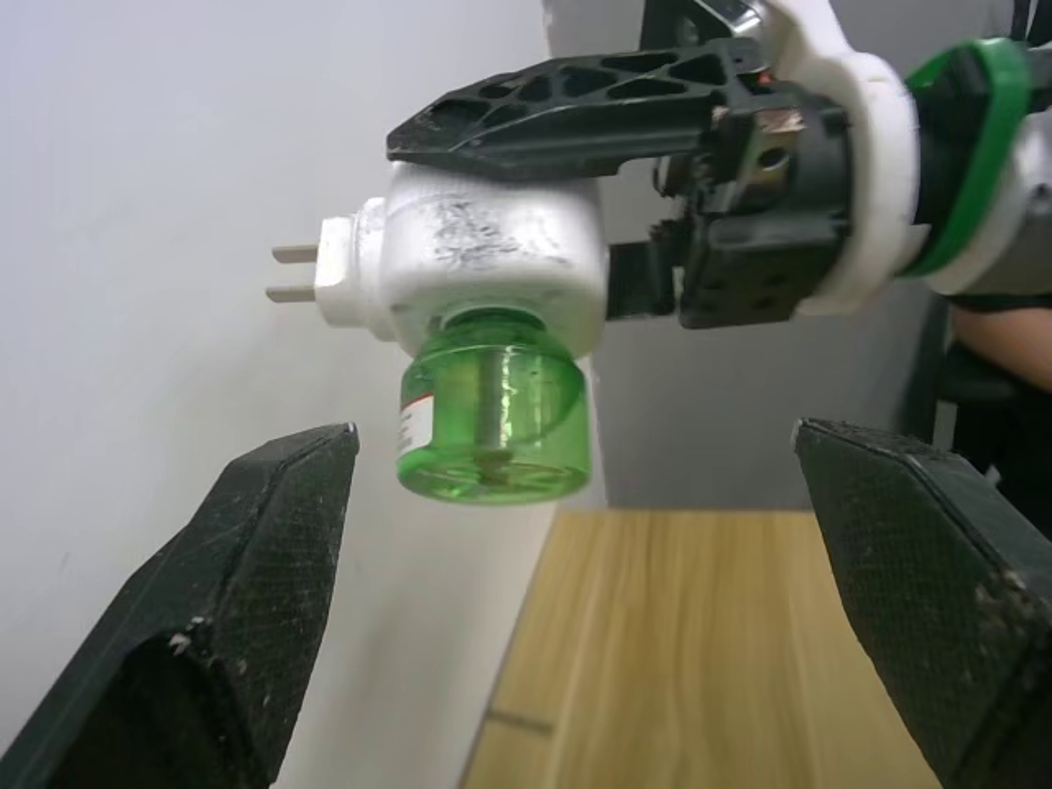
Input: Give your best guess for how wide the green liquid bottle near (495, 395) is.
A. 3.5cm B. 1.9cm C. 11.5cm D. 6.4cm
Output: A. 3.5cm
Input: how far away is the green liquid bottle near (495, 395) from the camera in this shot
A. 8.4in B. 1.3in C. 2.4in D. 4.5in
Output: D. 4.5in
